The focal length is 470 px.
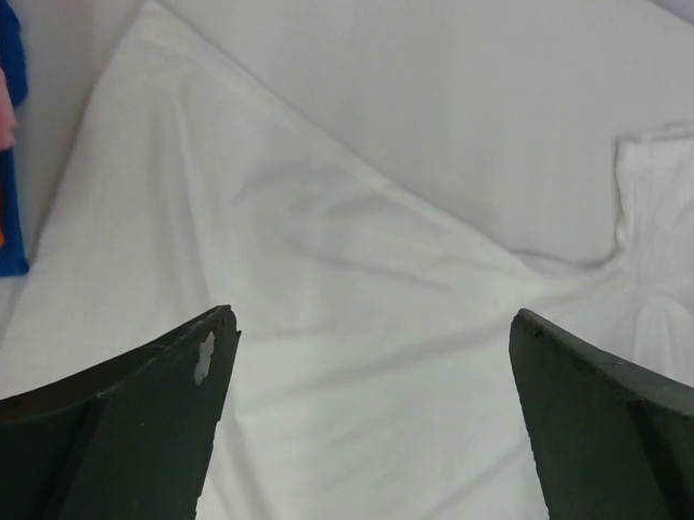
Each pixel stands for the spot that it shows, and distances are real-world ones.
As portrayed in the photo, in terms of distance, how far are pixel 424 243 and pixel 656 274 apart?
0.855 feet

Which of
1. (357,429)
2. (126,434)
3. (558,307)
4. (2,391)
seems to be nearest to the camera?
(126,434)

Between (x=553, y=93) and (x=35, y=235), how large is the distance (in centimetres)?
35.8

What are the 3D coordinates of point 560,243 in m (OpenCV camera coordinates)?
(0.174, -0.014, 0.372)

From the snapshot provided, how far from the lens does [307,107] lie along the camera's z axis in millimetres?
283

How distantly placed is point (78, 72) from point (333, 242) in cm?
16.1

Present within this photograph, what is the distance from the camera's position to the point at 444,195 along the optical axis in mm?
325

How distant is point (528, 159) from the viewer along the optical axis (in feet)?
1.157

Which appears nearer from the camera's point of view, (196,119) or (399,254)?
(196,119)

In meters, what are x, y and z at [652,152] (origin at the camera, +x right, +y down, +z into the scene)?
(0.277, -0.098, 0.409)

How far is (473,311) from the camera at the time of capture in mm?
343

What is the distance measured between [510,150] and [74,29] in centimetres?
28.1

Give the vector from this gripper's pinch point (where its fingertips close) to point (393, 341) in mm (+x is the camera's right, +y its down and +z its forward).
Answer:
(25, 37, 170)

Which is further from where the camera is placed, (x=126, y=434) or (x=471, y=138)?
(x=471, y=138)

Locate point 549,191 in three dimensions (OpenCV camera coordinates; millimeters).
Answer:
(161, -55, 364)

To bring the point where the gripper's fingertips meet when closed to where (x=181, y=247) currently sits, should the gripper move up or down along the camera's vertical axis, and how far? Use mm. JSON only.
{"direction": "up", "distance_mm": 26}

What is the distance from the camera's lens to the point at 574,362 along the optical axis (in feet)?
0.321

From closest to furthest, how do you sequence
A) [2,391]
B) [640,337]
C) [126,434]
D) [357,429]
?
[126,434]
[2,391]
[357,429]
[640,337]

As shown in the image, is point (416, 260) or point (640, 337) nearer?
point (416, 260)

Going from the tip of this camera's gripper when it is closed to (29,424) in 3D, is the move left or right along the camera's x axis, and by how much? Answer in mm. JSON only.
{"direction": "left", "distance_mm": 49}

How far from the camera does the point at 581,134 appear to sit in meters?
0.373

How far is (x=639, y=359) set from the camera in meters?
0.425

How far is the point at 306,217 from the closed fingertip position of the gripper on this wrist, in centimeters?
14.9

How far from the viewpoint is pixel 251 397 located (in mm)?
283

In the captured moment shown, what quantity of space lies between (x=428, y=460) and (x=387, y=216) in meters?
0.181

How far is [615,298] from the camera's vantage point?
40.4 centimetres

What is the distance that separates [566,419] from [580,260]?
318mm
